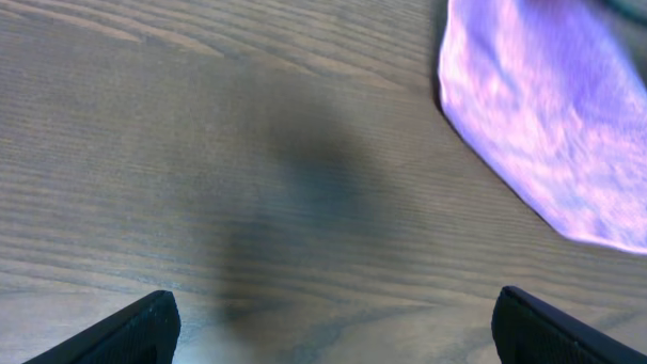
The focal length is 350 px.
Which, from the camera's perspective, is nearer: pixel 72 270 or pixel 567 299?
pixel 72 270

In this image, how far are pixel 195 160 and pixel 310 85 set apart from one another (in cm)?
10.9

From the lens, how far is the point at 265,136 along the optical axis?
0.852 feet

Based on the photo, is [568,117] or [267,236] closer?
[267,236]

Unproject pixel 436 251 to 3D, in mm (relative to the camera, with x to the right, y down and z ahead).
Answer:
(86, 53, 262)

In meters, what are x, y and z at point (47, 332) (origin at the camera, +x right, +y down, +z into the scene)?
(-0.151, 0.082, 0.190)

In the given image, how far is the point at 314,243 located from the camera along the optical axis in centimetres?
24.2

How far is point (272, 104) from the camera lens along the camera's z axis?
270 millimetres

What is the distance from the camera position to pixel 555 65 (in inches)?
14.14

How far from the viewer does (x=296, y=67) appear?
28.7 cm

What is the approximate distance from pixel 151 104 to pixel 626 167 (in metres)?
0.437

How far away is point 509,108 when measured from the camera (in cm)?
32.8

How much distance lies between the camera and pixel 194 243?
0.223 m

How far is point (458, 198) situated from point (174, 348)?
24.3 cm

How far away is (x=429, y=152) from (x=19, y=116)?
0.293 m

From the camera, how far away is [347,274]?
240 millimetres

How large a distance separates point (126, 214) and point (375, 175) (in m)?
0.175

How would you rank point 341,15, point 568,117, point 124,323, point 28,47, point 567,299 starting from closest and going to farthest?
1. point 124,323
2. point 28,47
3. point 567,299
4. point 341,15
5. point 568,117

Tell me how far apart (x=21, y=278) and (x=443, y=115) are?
0.320 metres

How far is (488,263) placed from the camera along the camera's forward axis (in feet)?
0.886

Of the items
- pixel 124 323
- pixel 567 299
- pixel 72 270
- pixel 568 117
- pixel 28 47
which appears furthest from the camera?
pixel 568 117

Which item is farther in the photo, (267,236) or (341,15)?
(341,15)

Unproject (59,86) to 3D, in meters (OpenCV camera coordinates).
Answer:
(-0.178, -0.064, 0.235)
